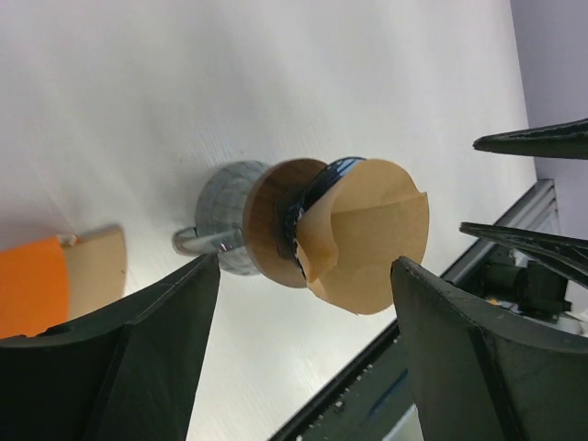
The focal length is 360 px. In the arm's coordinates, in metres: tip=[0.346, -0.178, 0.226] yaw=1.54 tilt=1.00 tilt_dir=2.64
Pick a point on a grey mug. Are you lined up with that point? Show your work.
Grey mug: pixel (225, 214)
Going straight down, the gripper lands at: (169, 237)
Gap right in the image ≈ 0.030 m
Gap up in the image ≈ 0.021 m
Image right, in the arm's axes = (cos(yaw), sin(yaw)) = (cos(1.54), sin(1.54)) = (0.031, 1.000)
Image up, in the arm's axes = (-sin(yaw), cos(yaw)) = (-1.000, 0.031)
Move = gap right * image right + gap up * image up = 0.030 * (0.031, 1.000) + 0.021 * (-1.000, 0.031) = (-0.020, 0.031) m
Target = tip + move = (0.346, -0.178) + (-0.020, 0.031) = (0.326, -0.147) m
Distance to move = sqrt((-0.020)^2 + 0.031^2) = 0.037 m
Lined up (within 0.02 m)? 0.037 >= 0.02, so no
